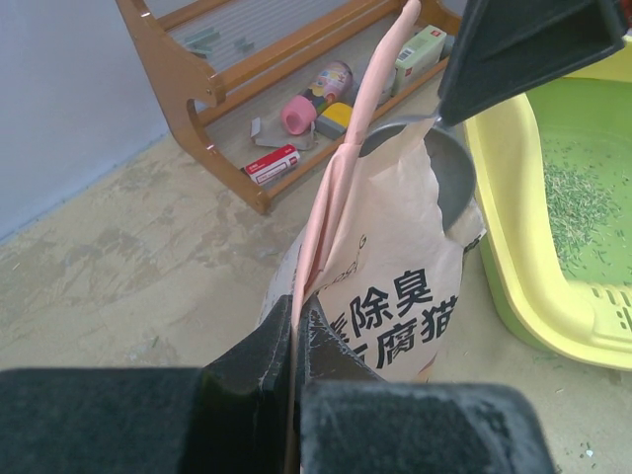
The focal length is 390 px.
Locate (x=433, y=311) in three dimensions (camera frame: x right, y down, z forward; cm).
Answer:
(6.1, 3.9, 21.0)

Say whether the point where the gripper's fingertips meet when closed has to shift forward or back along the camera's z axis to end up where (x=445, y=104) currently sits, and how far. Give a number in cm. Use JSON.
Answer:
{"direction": "forward", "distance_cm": 5.4}

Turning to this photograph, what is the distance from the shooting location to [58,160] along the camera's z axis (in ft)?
1.529

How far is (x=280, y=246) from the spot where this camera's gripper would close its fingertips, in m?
0.300

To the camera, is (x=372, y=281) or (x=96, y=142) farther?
(x=96, y=142)

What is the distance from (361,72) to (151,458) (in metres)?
0.580

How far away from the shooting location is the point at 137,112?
510mm

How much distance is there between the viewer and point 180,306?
0.405 m

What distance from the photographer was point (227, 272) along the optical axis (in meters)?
0.427

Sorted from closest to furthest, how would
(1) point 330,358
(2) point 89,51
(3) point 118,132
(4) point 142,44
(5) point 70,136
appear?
(1) point 330,358
(4) point 142,44
(2) point 89,51
(5) point 70,136
(3) point 118,132

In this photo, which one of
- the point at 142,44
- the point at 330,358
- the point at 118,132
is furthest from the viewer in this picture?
the point at 118,132

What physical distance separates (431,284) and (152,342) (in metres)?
0.302

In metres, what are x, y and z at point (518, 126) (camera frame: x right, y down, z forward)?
(0.183, -0.105, 0.352)

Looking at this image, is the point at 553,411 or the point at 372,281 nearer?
the point at 372,281

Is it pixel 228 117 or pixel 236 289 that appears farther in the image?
pixel 228 117

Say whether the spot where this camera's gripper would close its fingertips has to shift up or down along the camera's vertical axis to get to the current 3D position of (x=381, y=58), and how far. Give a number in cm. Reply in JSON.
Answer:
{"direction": "up", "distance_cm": 8.9}

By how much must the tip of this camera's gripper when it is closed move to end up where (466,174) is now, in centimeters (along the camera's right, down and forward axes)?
(8.8, -6.1, 6.1)

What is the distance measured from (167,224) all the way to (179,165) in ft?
0.313

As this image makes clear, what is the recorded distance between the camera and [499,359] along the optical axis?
37.8 centimetres

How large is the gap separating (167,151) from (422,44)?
397mm

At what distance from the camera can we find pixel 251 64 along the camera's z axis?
1.207 ft

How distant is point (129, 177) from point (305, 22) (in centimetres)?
29.4

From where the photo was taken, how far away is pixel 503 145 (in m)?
0.373

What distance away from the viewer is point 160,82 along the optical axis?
42.7 cm

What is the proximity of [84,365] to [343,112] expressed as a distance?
43.0cm

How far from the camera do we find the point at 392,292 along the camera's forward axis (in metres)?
0.194

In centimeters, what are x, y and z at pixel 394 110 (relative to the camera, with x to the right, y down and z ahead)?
(10.9, -19.3, 56.8)
